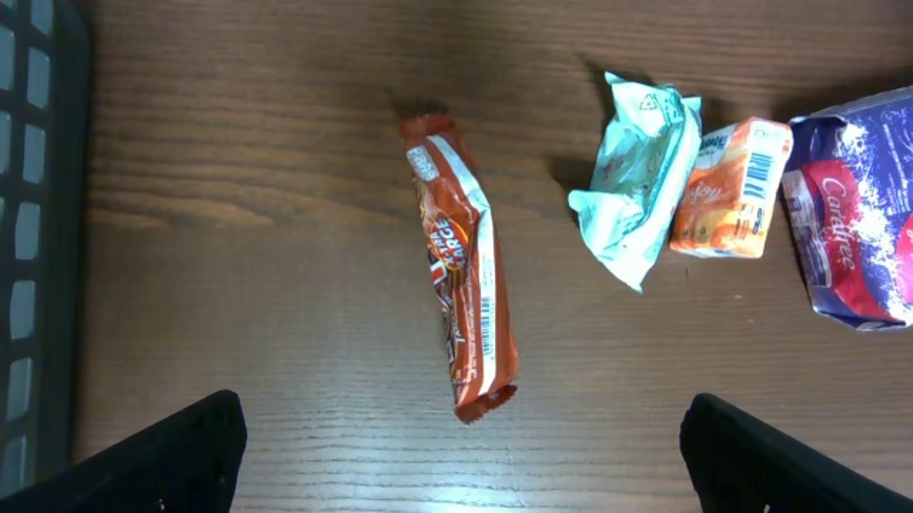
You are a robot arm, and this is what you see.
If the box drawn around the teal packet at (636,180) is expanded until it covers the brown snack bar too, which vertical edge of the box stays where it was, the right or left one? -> right
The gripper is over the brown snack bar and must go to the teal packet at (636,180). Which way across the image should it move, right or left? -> right
